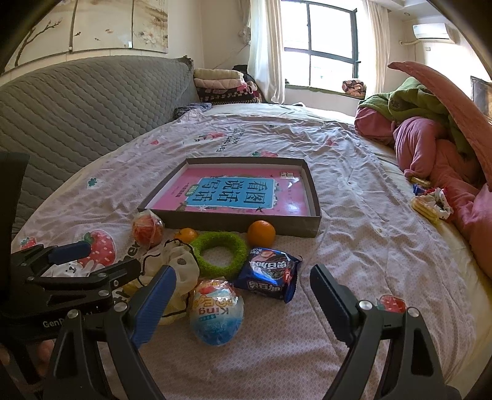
Of the two, the blue cookie packet at (271,274) and the blue-white toy egg at (217,314), the one nearest the camera is the blue-white toy egg.
A gripper closing on the blue cookie packet at (271,274) needs an opening of about 0.061 m.
From where the picture was taken, the red wrapped snack at (148,229) is about 0.235 m away.
Seen from the camera, the shallow grey box at (234,222) lies at a depth of 0.273 m.
